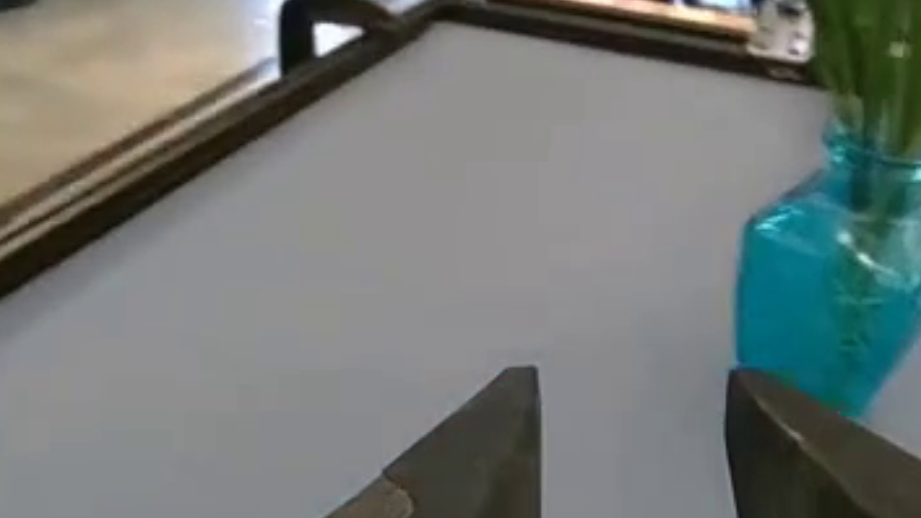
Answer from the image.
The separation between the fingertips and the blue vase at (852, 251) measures 21.5 centimeters.
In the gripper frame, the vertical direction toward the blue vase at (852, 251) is down.
